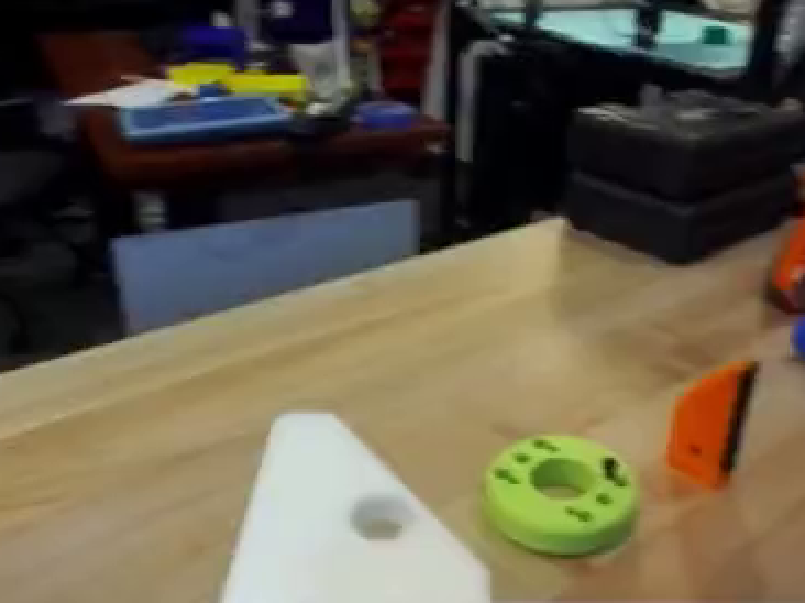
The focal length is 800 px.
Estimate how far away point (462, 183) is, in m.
2.604
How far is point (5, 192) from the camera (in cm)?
215.2
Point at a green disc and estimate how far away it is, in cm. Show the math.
Pixel: (561, 485)
Endpoints: (482, 495), (636, 495)
Apparent size = 636 - 482 = 154 px
True size ≈ 8.7 cm
Depth = focal length × true size / apparent size = 800 × 8.7 / 154 = 45.2 cm
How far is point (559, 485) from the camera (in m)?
0.489
